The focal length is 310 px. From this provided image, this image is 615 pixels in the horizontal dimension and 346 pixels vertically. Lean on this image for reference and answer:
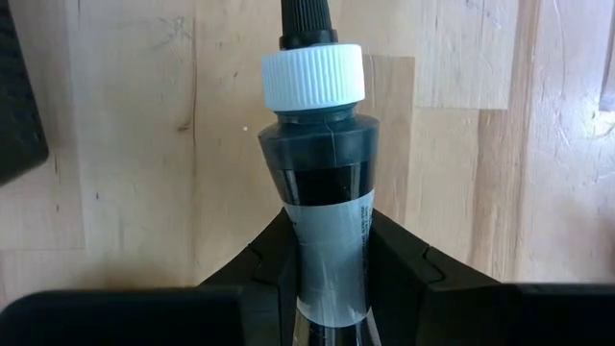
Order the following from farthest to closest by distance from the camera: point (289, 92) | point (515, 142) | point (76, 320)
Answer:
point (515, 142), point (289, 92), point (76, 320)

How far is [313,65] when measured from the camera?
0.076 meters

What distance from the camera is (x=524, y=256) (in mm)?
150

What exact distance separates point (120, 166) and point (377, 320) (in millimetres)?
114

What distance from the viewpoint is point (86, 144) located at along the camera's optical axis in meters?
0.125

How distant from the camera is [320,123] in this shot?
0.080 metres

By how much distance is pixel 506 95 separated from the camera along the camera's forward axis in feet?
0.454

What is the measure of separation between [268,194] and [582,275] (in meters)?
0.161

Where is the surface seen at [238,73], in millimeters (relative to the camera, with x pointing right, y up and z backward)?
(-28, 40, -127)

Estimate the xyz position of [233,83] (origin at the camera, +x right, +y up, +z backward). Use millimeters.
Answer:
(-30, 36, -128)

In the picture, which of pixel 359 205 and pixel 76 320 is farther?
pixel 359 205

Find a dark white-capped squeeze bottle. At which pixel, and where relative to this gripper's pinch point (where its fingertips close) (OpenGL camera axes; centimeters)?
[322, 183], offset (-0.6, 1.5, 2.9)

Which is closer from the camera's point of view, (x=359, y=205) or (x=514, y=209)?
(x=359, y=205)

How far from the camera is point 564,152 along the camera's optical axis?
14.4 centimetres

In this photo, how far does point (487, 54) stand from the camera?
13.5 centimetres

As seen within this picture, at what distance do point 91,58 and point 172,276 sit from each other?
0.095 metres

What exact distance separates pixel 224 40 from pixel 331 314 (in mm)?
108

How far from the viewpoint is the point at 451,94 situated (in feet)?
0.447
